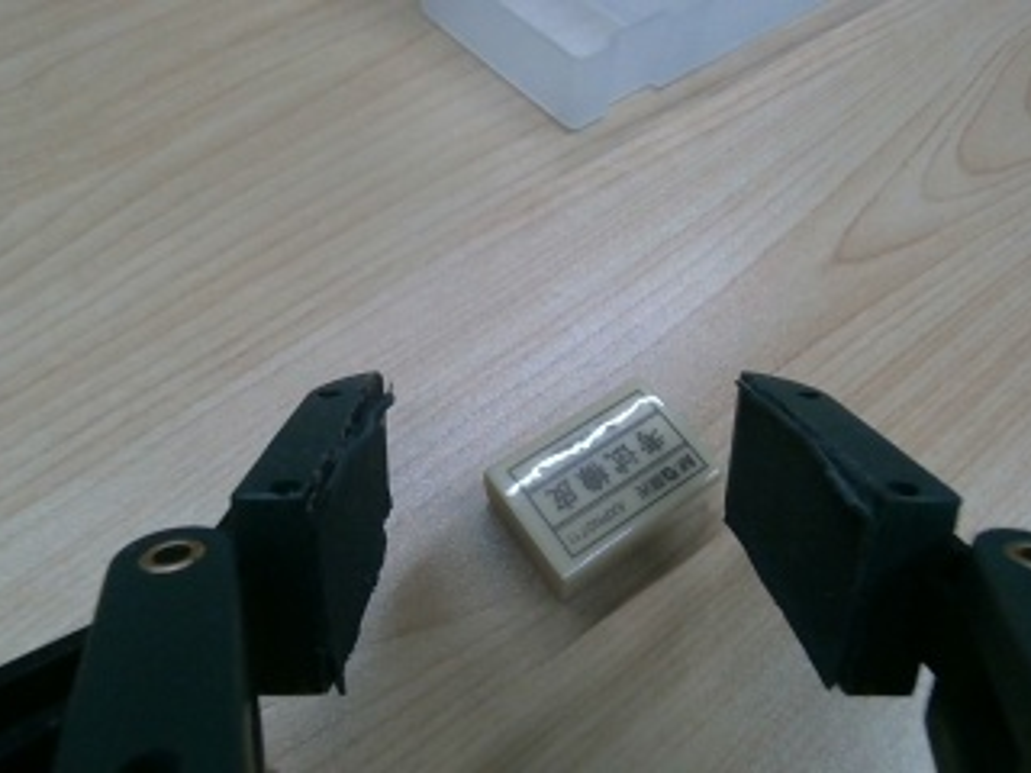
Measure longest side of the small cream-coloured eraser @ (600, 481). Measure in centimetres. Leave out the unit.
3.3
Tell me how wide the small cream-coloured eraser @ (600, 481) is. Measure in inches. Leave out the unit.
0.9
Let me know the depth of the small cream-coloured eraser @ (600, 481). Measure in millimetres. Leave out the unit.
113
